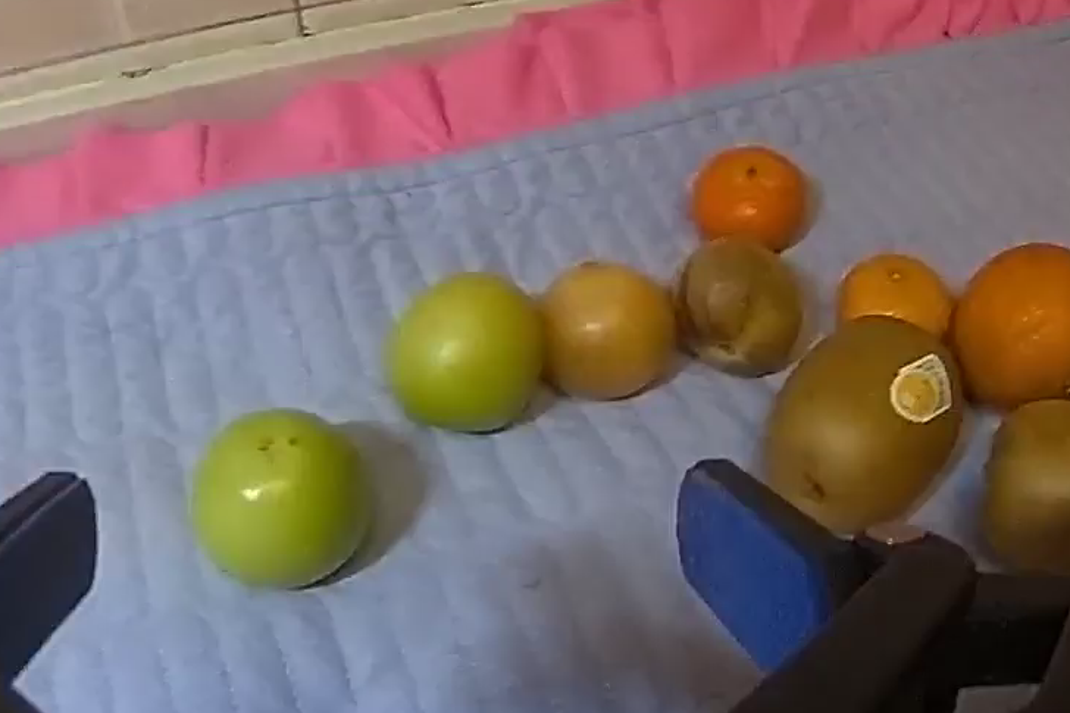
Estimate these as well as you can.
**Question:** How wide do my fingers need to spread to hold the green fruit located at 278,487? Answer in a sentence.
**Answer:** The green fruit located at 278,487 has a width of 1.9 inches.

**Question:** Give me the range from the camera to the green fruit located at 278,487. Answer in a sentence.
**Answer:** In this image, the depth of the green fruit located at 278,487 is roughly 10.8 inches.

